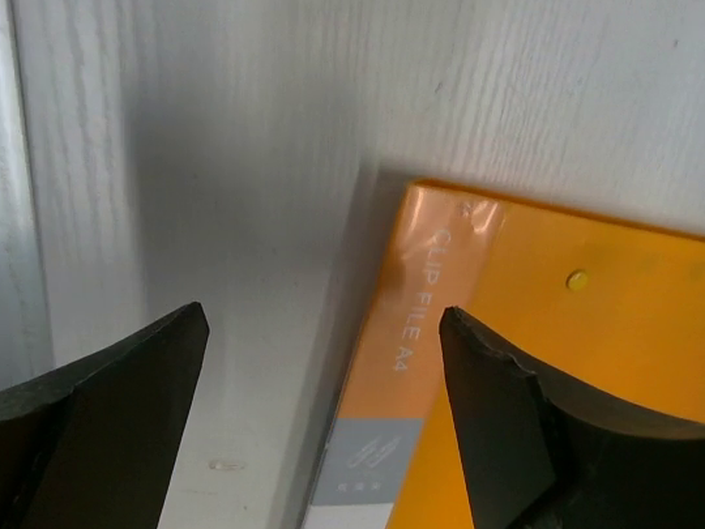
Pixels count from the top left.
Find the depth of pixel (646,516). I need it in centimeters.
5.6 cm
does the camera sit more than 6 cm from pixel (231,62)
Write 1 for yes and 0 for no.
1
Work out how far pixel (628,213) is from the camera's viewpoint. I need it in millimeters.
192 mm
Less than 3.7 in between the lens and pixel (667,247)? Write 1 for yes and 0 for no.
0
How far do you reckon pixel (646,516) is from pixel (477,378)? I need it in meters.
0.056 m
